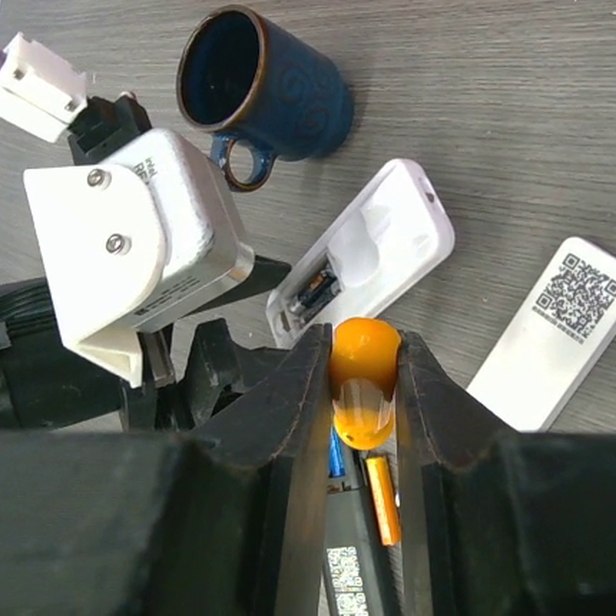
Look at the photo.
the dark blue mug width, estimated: 2.9 inches.
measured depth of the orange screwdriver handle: 5.0 inches.
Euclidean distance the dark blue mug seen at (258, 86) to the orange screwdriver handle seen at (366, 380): 7.0 inches.
